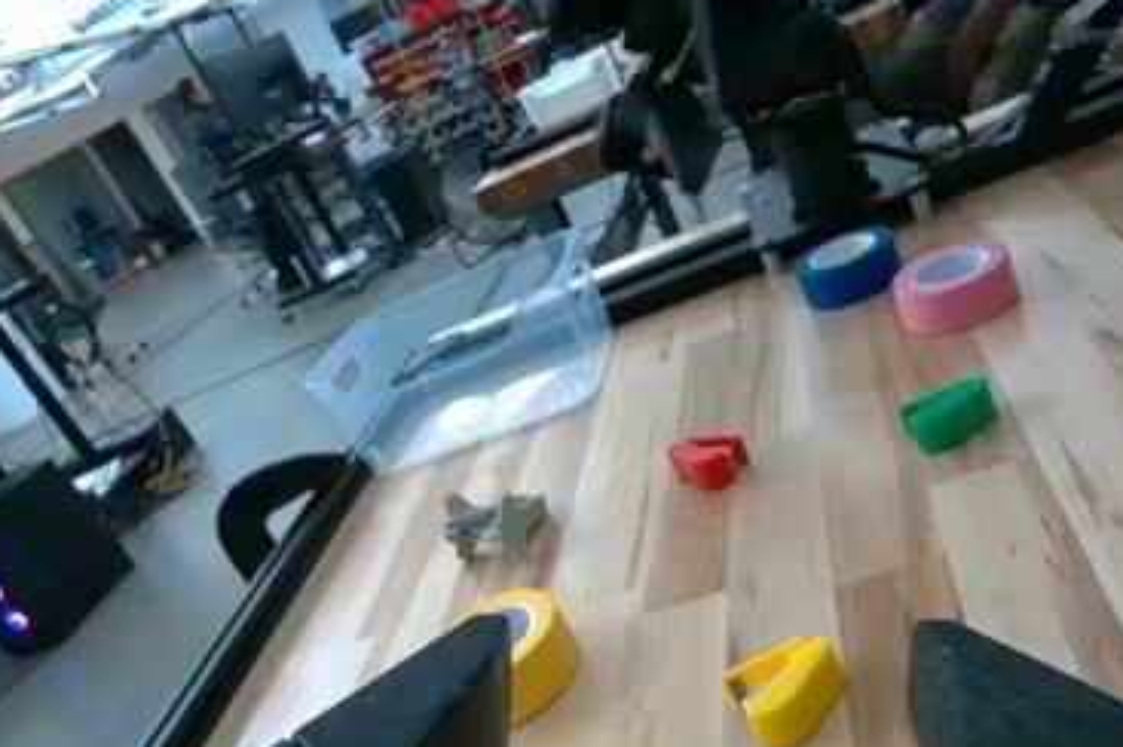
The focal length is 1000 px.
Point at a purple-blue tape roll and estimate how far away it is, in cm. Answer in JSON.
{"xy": [846, 270], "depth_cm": 59.8}
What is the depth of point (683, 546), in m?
0.46
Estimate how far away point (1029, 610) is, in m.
0.33
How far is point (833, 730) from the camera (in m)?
0.32
